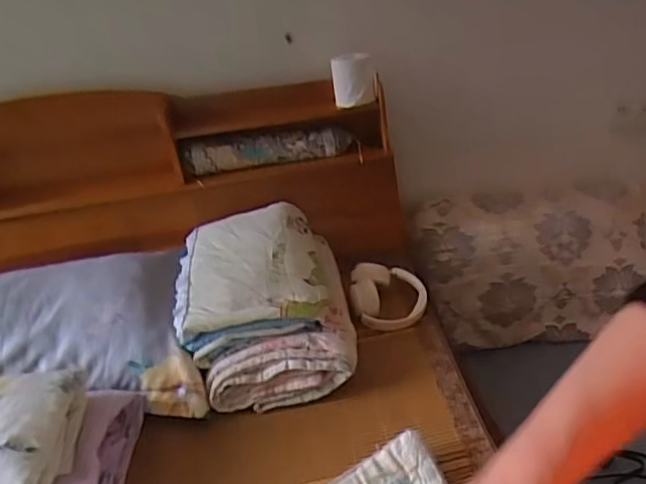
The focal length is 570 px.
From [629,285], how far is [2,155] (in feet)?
5.189

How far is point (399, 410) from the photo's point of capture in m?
1.042

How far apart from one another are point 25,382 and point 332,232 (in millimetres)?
797

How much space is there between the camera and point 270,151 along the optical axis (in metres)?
1.331

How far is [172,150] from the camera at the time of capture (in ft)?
4.310

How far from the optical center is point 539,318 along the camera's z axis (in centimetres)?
151.7

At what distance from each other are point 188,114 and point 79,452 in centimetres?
70.8

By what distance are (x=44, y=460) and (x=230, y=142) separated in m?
0.735

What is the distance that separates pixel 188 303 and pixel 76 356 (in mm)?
198

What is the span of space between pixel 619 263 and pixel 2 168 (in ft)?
5.019

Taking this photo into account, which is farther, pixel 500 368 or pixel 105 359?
pixel 500 368

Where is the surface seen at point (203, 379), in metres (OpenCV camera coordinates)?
(-0.207, 0.245, 1.056)

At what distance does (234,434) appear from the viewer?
39.58 inches

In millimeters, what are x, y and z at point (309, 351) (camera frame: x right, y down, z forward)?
(-19, 195, 1023)

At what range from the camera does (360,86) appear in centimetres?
130.7

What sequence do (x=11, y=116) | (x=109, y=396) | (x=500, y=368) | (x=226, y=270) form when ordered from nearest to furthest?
(x=109, y=396), (x=226, y=270), (x=11, y=116), (x=500, y=368)

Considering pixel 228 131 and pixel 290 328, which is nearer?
pixel 290 328

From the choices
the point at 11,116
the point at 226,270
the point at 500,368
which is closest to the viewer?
the point at 226,270

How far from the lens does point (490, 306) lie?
1497 millimetres

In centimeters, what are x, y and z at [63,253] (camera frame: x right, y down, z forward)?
(-58.1, 2.6, 139.8)

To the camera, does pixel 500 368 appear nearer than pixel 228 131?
No

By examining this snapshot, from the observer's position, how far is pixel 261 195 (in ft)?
4.571

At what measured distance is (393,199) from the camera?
1498 mm
